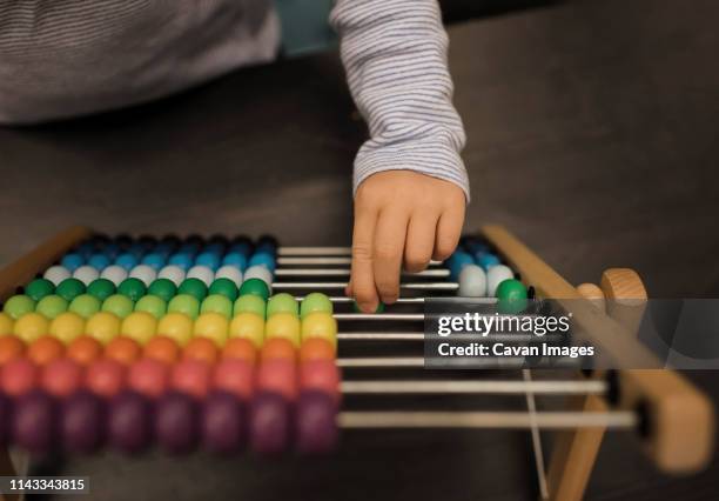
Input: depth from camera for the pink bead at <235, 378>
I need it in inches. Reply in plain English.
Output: The distance from the camera to the pink bead at <235, 378> is 12.0 inches.
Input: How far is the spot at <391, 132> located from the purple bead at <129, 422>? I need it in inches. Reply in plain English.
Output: The straight-line distance between the spot at <391, 132> and the purple bead at <129, 422> is 6.0 inches.
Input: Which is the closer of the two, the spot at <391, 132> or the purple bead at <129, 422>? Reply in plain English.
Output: Of the spot at <391, 132> and the purple bead at <129, 422>, the camera is closer to the purple bead at <129, 422>.
